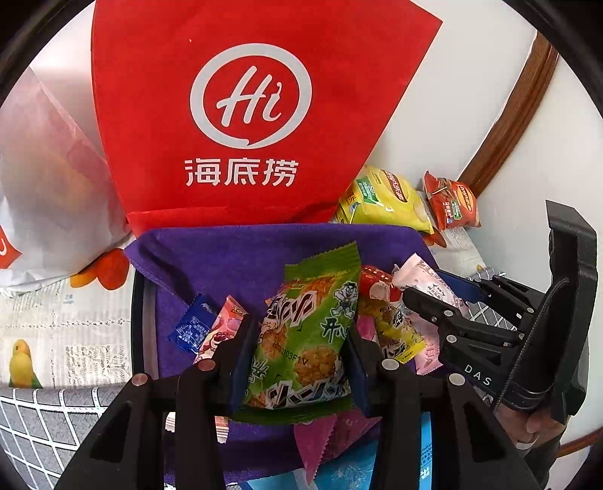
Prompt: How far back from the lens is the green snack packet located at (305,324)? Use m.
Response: 0.089

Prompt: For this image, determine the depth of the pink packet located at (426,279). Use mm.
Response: 178

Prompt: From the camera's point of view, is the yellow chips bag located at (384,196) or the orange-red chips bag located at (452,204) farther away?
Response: orange-red chips bag

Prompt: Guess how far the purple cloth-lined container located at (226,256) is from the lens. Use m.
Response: 0.218

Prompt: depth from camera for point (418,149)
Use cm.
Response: 37.2

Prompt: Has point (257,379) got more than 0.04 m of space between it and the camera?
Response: yes

